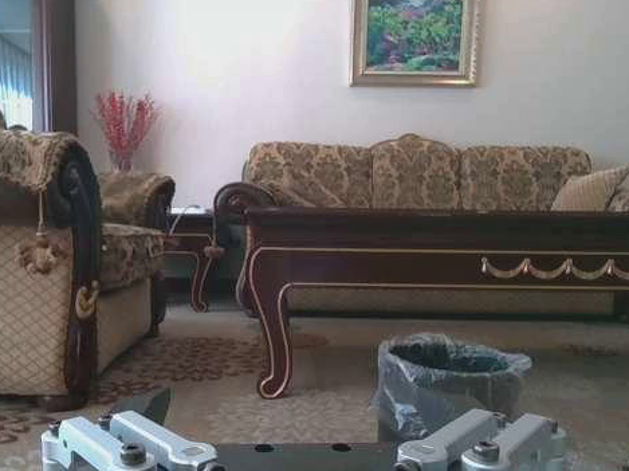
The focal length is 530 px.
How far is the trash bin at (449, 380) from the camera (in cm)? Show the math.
Physical span ≈ 23.9 cm
Edges: (376, 394), (530, 365)
Apparent span = √((530 − 376)² + (394 − 365)²) = 157 px
Distance from the camera = focal length × physical span / apparent span = 530 × 23.9 / 157 = 80.7 cm
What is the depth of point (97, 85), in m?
3.42
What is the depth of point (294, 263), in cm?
137.7
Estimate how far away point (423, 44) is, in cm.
332.7
